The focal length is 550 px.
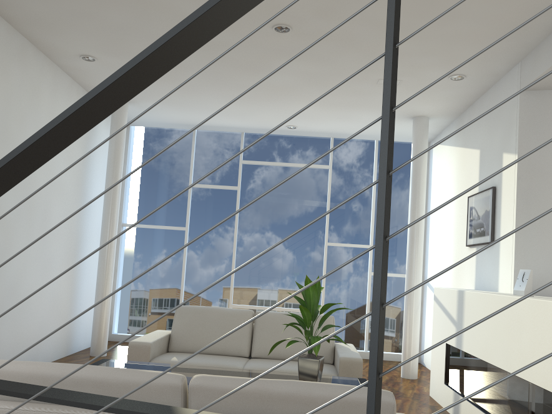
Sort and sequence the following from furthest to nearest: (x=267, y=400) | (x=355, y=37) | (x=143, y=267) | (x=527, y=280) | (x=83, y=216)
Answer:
(x=143, y=267) > (x=83, y=216) > (x=355, y=37) > (x=527, y=280) > (x=267, y=400)

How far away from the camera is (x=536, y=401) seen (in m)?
2.50

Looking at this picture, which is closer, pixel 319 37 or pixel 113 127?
pixel 319 37

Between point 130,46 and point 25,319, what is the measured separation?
2162 mm

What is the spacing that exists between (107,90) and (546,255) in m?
3.52

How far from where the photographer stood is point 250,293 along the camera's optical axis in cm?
608

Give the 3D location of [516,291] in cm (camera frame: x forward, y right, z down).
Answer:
(316, 138, 48)

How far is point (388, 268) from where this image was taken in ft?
19.9

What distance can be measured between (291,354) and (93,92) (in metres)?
3.72

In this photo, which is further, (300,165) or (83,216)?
(300,165)

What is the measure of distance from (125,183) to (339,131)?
2437mm

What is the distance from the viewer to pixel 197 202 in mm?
6208

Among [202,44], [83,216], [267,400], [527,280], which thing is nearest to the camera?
[202,44]

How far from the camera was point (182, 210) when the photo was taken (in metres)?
6.20

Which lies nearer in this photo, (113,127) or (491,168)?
(491,168)

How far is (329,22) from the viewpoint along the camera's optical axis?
3382 millimetres

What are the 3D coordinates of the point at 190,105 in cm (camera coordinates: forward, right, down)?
(534, -82, -97)

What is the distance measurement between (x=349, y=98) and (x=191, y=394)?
3.59 m

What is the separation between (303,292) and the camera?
3072 mm

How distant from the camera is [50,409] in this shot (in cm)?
161

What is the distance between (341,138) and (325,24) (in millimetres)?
2903

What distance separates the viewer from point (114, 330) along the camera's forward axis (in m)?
6.07

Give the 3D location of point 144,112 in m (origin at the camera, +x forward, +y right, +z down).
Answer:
(0.66, -0.16, -0.11)
